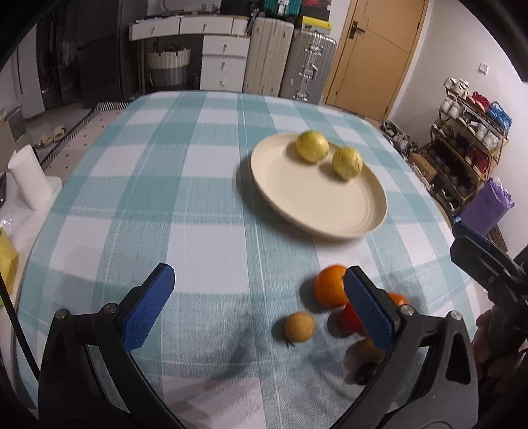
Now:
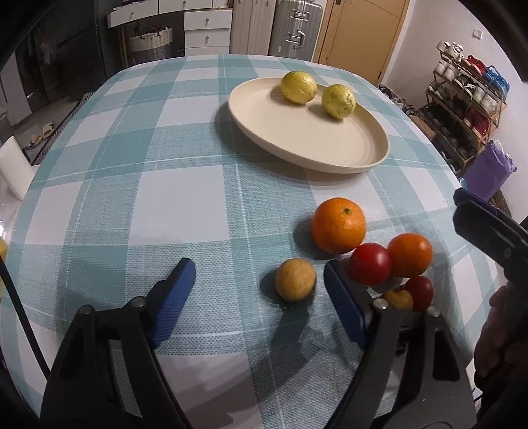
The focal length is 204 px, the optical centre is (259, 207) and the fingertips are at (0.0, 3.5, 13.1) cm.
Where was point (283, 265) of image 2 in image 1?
[291, 317]
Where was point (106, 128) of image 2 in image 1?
[131, 166]
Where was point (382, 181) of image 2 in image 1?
[377, 241]
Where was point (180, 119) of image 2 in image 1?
[204, 170]
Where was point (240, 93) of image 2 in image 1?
[260, 151]
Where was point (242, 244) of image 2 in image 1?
[259, 296]
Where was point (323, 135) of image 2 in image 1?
[331, 199]
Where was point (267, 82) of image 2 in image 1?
[284, 138]
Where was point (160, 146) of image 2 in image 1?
[187, 198]
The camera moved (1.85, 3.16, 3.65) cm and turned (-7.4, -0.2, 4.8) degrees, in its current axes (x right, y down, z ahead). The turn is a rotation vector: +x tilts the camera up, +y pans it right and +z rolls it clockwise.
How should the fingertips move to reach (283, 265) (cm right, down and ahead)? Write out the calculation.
In image 1: (291, 317)
Lens distortion: too large to triangulate
Depth ~ 11.7 cm
Right of the camera ~ 1.5 cm
Down from the camera ~ 3.5 cm
Offset = (right, down, depth) - fingertips = (1.5, 3.5, 11.7) - (0.0, 3.5, 13.1) = (1.5, 0.0, -1.4) cm
Between the fingers? yes
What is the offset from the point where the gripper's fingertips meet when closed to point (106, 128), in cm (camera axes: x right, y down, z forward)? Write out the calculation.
In image 1: (131, 166)
Lens distortion: too large to triangulate
Depth ~ 20.2 cm
Right of the camera ~ -20.7 cm
Down from the camera ~ -10.8 cm
Offset = (right, down, depth) - fingertips = (-20.7, -10.8, 20.2) - (0.0, 3.5, 13.1) = (-20.7, -14.3, 7.1) cm
Between the fingers? no
